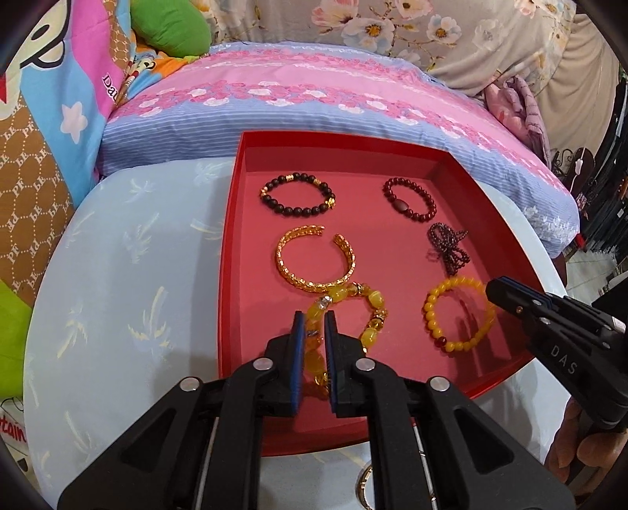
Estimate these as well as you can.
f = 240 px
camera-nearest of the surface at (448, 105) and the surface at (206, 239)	the surface at (206, 239)
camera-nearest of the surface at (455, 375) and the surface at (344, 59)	the surface at (455, 375)
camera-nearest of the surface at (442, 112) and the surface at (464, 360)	the surface at (464, 360)
